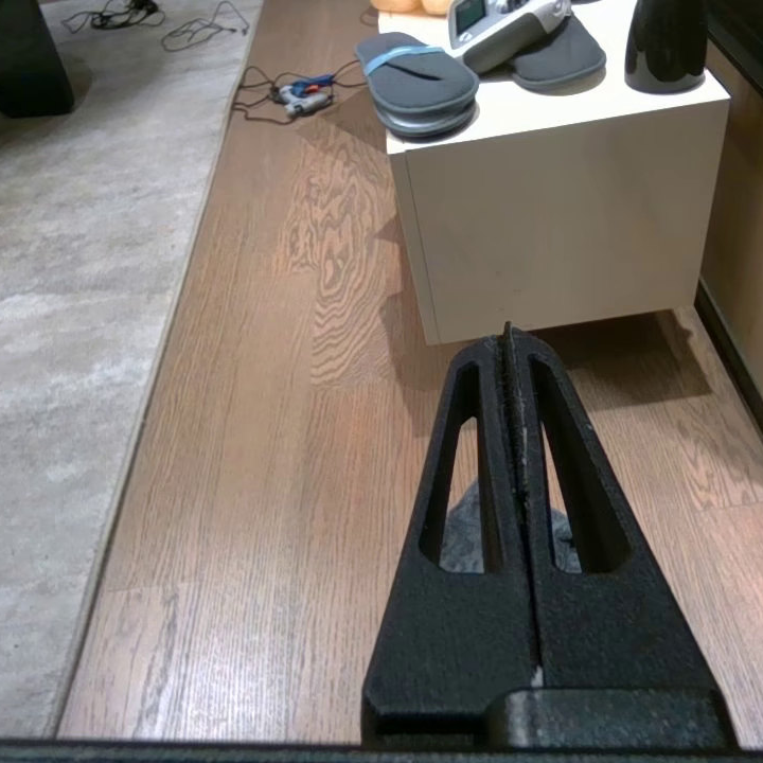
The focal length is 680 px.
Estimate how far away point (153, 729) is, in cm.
76.0
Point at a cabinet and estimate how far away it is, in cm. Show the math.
Location: (563, 212)
Edges: (395, 191), (722, 142)
Span in the image = sqrt((722 - 395)**2 + (191 - 142)**2) = 331 px
True span ~ 38.0 cm
Depth = focal length * true span / span in the image = 680 * 38.0 / 331 = 78.1 cm
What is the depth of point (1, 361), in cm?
119.2
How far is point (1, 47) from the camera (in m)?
1.762
